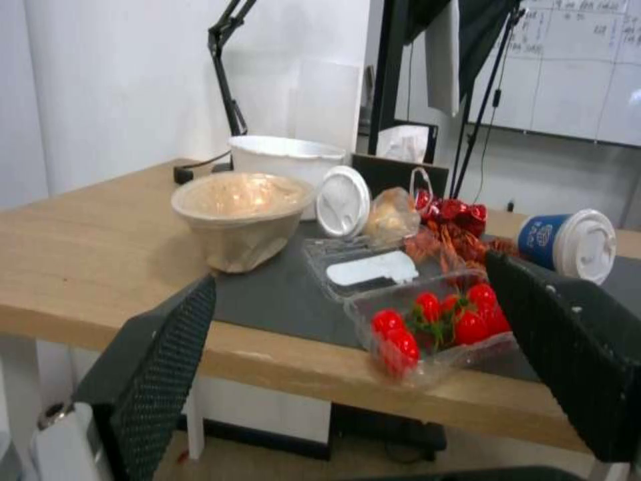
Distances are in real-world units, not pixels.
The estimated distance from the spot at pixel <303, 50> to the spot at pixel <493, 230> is 53 centimetres.
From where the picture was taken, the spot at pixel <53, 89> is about 87 centimetres away.
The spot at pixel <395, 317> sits 28 centimetres from the camera.
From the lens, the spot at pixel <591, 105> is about 231 centimetres away.
